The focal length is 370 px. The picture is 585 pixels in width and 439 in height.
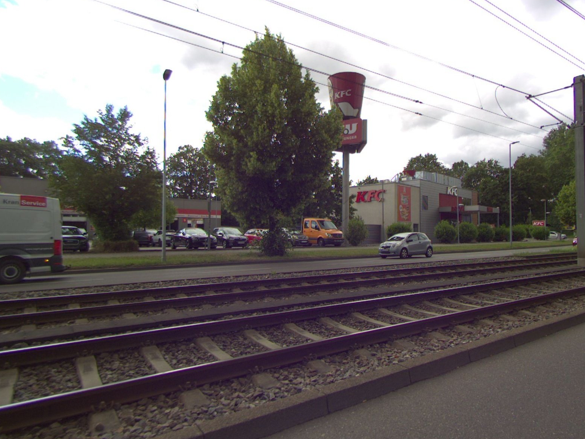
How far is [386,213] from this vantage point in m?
42.5

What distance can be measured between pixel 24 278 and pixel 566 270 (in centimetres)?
1665

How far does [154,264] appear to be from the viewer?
619 inches

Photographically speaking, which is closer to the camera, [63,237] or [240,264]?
[63,237]

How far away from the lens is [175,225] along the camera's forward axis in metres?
66.1

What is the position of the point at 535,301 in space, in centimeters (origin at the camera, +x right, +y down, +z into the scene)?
(465, 150, 690)

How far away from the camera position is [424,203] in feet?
155

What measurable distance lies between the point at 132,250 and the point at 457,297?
17.4 metres

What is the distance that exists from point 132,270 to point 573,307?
42.9ft

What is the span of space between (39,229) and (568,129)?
19238 millimetres

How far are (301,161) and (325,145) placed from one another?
1.77 metres

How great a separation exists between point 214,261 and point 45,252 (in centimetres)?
716

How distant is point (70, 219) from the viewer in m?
11.6

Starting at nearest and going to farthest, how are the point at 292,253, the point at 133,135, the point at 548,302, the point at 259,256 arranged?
the point at 548,302, the point at 259,256, the point at 292,253, the point at 133,135

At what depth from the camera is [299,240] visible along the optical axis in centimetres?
2789

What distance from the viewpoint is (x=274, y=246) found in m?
20.6

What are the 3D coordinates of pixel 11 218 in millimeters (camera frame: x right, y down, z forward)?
(-8000, -14, 10758)

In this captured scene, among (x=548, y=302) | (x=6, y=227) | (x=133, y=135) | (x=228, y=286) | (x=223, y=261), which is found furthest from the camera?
(x=133, y=135)

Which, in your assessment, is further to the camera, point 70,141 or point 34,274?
point 70,141

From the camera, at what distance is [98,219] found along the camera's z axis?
21.6 metres

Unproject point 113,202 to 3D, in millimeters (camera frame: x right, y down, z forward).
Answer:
(-9750, -896, 20499)

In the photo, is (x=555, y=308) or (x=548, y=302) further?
(x=548, y=302)

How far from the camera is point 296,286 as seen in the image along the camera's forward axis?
27.0 feet
